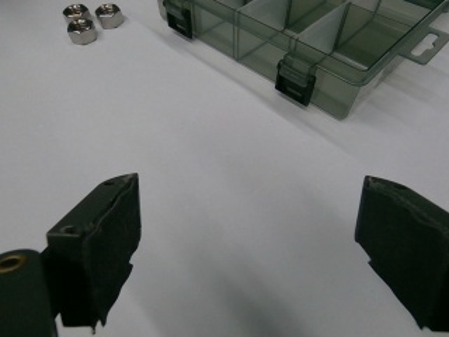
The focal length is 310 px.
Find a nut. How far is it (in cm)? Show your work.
Pixel: (82, 27)
Opposite edges: (69, 36), (94, 27)
Size in pixels = √((94 − 69)² + (36 − 27)²) = 27 px
Actual size ≈ 2.2 cm
Depth = focal length × actual size ÷ size in pixels = 310 × 2.2 ÷ 27 = 25.3 cm
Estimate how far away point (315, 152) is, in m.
0.186
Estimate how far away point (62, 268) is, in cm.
6.5
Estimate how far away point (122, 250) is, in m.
0.082
